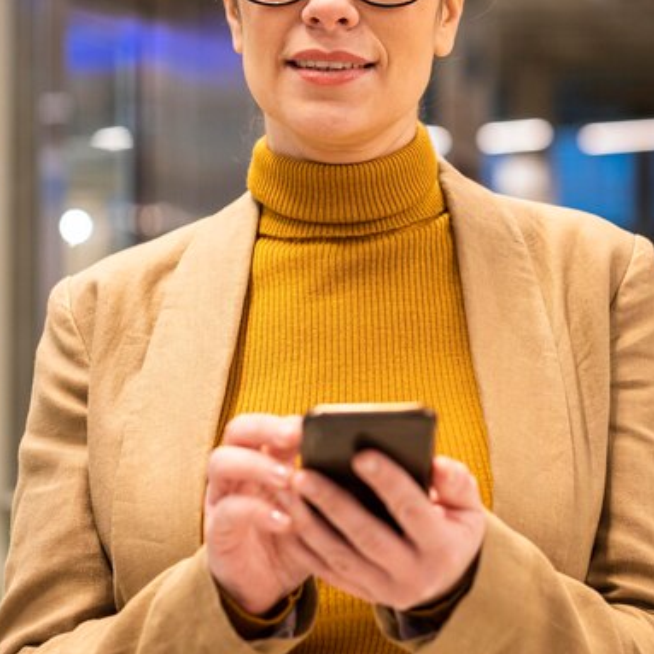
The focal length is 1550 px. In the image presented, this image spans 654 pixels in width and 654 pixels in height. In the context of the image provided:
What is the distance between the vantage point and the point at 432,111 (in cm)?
552

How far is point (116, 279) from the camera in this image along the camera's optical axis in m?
1.58

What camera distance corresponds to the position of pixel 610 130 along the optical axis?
21.8 metres

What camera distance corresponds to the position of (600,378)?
1.47 m

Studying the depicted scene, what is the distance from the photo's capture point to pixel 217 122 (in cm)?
471

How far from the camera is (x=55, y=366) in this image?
1.53 m

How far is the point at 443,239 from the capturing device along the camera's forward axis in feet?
5.28

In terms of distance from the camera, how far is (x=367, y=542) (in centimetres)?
111

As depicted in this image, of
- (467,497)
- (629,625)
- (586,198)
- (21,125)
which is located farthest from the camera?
(586,198)

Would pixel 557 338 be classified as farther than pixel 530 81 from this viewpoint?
No

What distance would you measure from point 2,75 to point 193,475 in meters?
2.91

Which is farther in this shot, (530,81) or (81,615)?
(530,81)

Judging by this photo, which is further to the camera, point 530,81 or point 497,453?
point 530,81

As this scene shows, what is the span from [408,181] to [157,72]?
303cm

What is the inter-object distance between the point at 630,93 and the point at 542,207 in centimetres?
2211

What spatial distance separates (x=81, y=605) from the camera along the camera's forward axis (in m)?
1.44

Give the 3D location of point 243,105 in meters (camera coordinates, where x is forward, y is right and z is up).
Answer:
(4.81, -0.26, 0.69)

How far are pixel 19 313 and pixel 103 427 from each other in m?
2.75

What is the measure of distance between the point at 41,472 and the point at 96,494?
0.21 feet

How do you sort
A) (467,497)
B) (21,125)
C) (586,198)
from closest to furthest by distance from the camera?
(467,497) < (21,125) < (586,198)

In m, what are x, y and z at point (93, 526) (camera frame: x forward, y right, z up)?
(1.48, -0.22, -0.19)

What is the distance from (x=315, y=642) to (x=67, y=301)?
42cm

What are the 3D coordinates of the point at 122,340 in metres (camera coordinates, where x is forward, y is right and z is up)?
(1.54, -0.20, -0.01)
